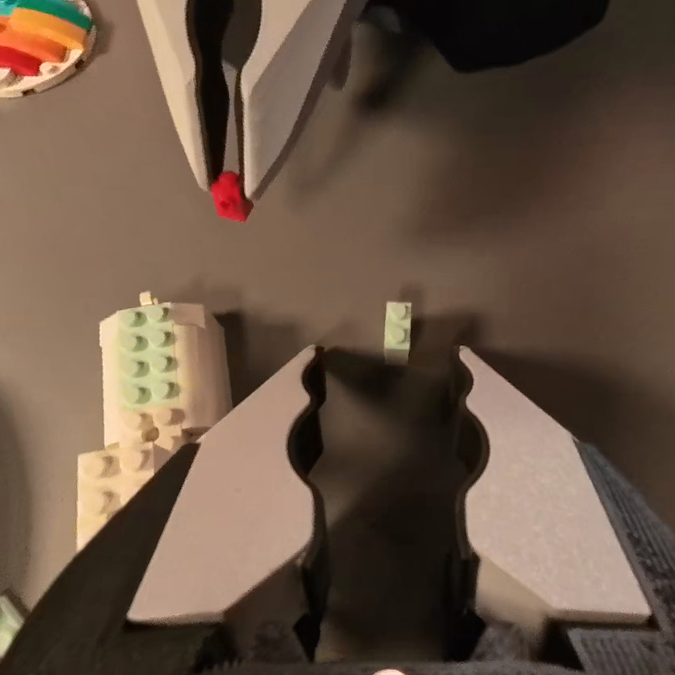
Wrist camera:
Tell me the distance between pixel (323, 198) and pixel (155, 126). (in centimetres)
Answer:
I get 7.7 cm.
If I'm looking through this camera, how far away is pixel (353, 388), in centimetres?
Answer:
15.1 cm or so.
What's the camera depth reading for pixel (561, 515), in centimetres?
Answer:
6.9 cm, roughly.
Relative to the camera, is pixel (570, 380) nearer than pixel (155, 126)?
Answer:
Yes.
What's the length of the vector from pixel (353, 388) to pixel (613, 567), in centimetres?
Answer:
I get 10.0 cm.
